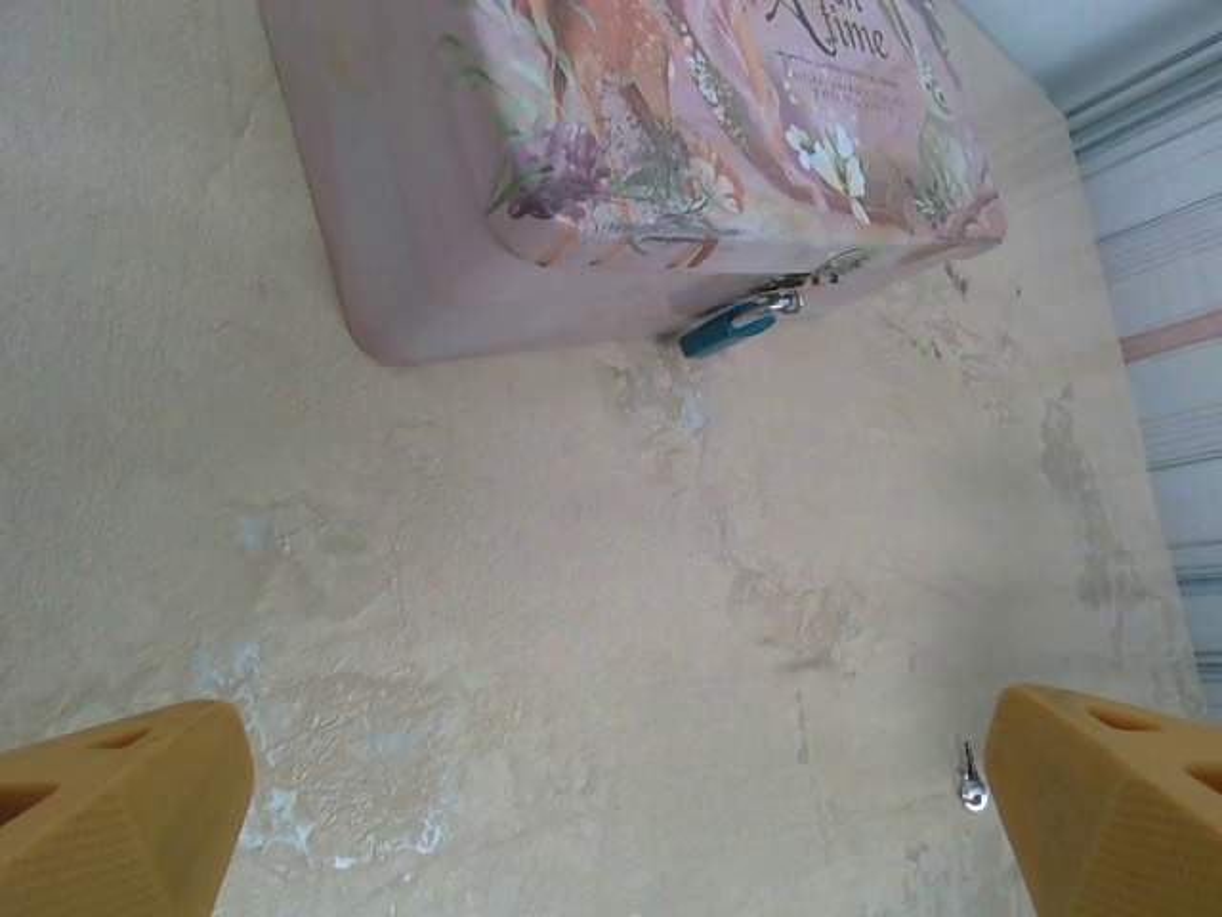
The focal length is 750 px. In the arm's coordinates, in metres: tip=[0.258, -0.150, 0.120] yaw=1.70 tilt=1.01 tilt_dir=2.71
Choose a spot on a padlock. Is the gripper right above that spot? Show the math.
Padlock: pixel (730, 327)
Where the gripper would land: (312, 720)
Gap right in the picture: about 0.106 m
Gap up in the picture: about 0.121 m
Picture right, in the arm's axes = (cos(yaw), sin(yaw)) = (cos(1.70), sin(1.70)) = (-0.129, 0.992)
Picture up, in the arm's axes = (-sin(yaw), cos(yaw)) = (-0.992, -0.129)
Move = gap right * picture right + gap up * picture up = 0.106 * (-0.129, 0.992) + 0.121 * (-0.992, -0.129) = (-0.134, 0.090) m
Goal = tip + move = (0.258, -0.150) + (-0.134, 0.090) = (0.124, -0.060) m
Distance to move = sqrt((-0.134)^2 + 0.090^2) = 0.161 m
Lined up (within 0.02 m)? 0.161 >= 0.02, so no
